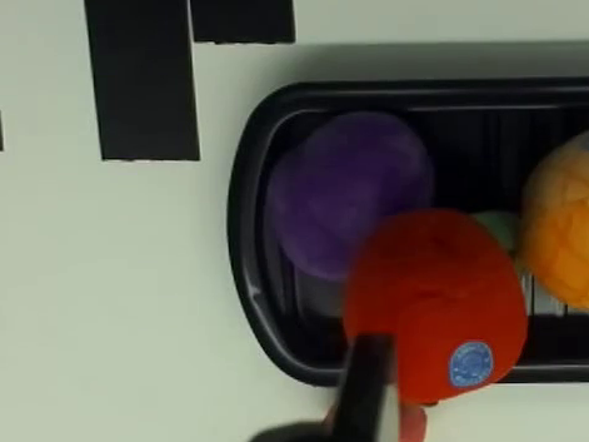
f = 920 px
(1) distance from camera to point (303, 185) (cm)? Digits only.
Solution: 43.3
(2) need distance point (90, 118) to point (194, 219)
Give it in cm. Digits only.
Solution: 7.2
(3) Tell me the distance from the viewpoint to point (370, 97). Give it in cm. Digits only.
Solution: 44.4
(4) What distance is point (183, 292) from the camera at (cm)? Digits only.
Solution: 50.7
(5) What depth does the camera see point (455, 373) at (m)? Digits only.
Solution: 0.373
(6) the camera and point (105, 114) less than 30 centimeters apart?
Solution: Nope
